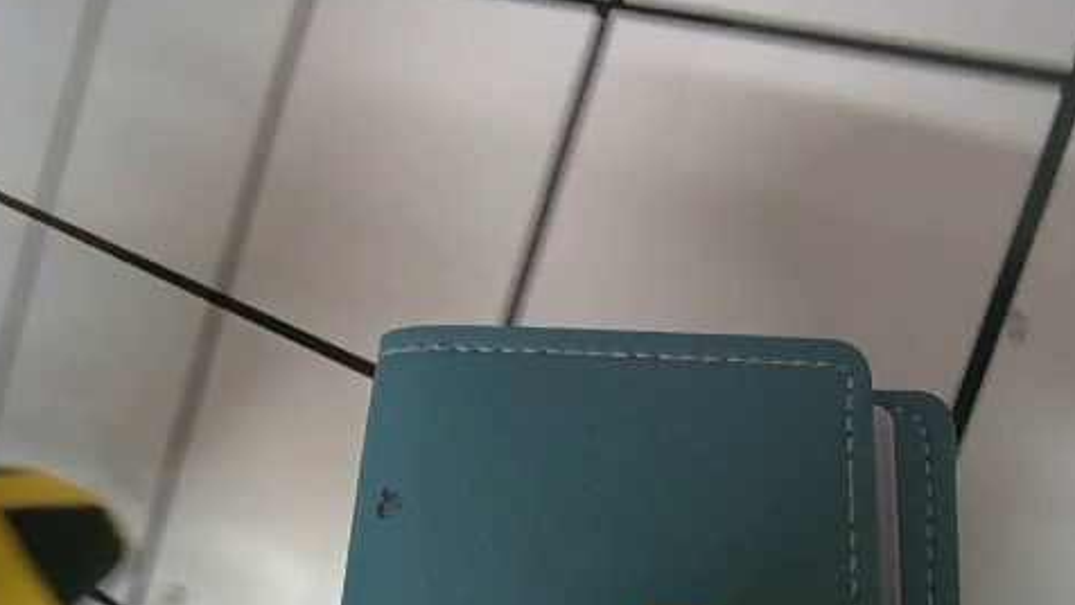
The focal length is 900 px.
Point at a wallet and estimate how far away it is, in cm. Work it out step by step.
Position in the image: (561, 481)
Edges: (354, 534), (957, 536)
Span in pixels = sqrt((957 - 354)**2 + (536 - 534)**2) = 603 px
True span ~ 7.8 cm
Distance = focal length * true span / span in pixels = 900 * 7.8 / 603 = 11.6 cm
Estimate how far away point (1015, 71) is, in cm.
16.0
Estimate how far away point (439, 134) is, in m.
0.222
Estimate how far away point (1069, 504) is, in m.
0.151
